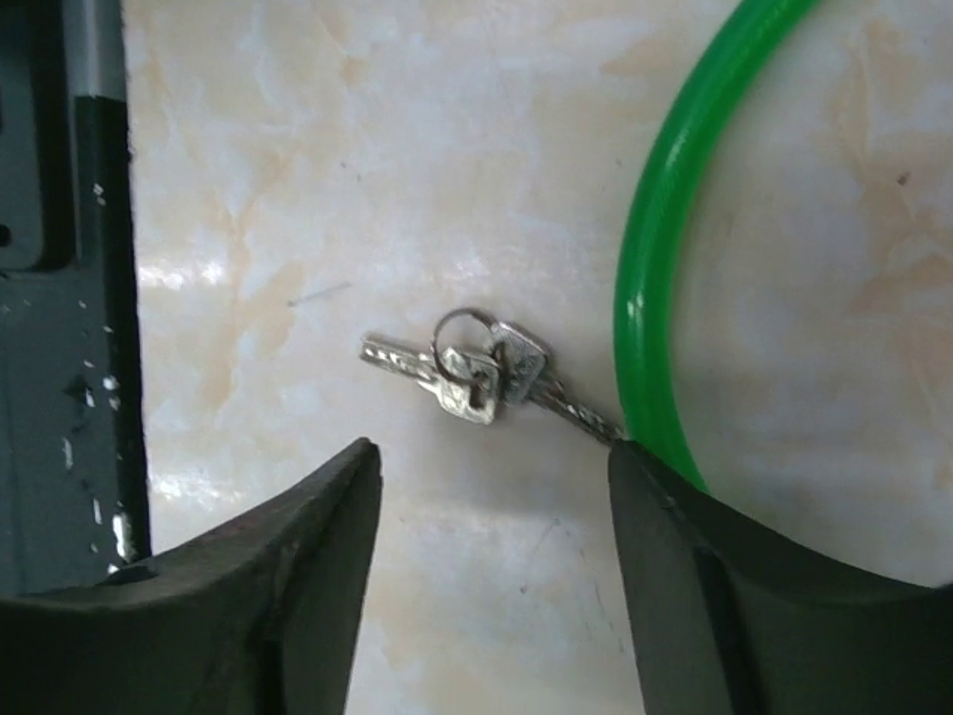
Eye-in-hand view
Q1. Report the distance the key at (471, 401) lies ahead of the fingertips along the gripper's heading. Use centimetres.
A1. 1.9 centimetres

